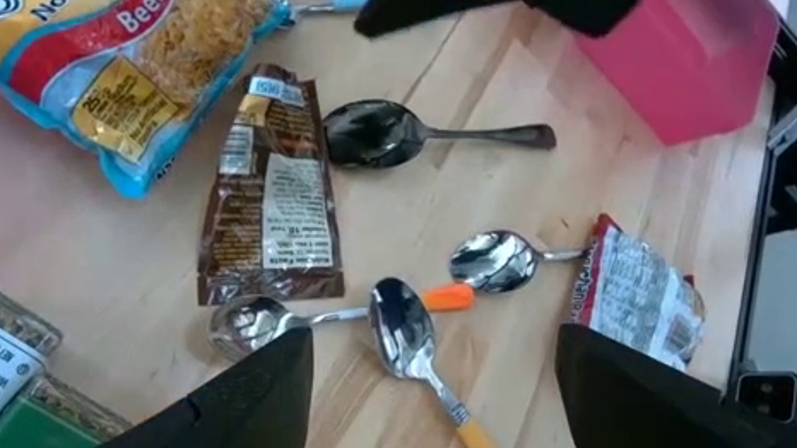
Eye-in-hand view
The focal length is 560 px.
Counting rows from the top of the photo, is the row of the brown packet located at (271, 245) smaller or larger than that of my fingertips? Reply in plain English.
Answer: The row number is smaller for the brown packet located at (271, 245).
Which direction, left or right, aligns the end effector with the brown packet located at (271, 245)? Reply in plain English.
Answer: The side of the gripper that the brown packet located at (271, 245) is on is the left.
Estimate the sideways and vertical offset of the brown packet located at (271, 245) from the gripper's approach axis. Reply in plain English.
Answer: The alignment correction needed for the brown packet located at (271, 245) in the gripper frame is 7.3 cm left and 4.2 cm down.
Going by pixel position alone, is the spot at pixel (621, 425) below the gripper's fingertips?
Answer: Yes.
